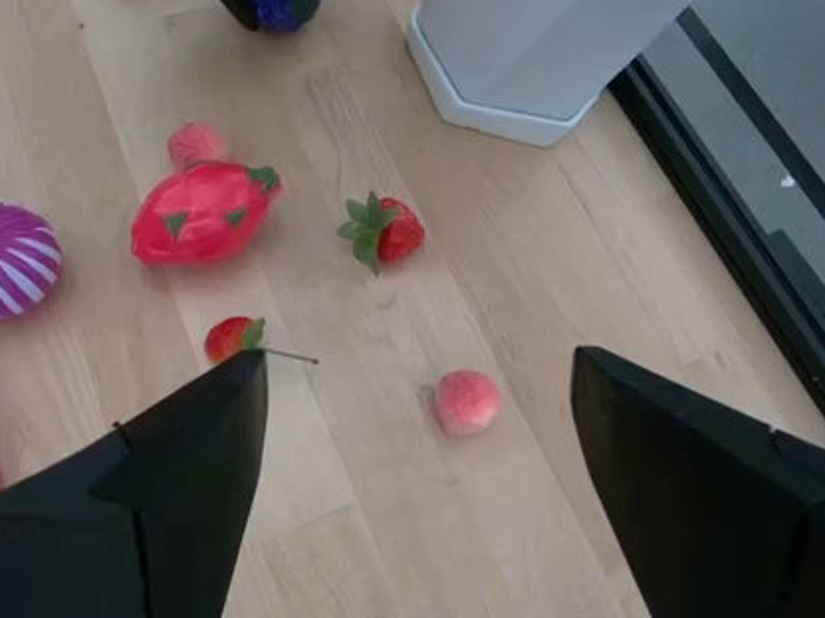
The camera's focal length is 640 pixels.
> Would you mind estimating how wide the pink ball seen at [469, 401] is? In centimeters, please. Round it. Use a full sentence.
To fit around the pink ball seen at [469, 401], the fingers should spread 3 cm.
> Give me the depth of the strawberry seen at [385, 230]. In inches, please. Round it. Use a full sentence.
Seen from the camera, the strawberry seen at [385, 230] lies at a depth of 13 in.
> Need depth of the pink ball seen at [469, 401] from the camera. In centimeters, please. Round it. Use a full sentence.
Relative to the camera, the pink ball seen at [469, 401] sits at a depth of 30 cm.
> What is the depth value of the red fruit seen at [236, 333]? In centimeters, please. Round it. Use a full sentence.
The red fruit seen at [236, 333] appears at a camera distance of 30 cm.
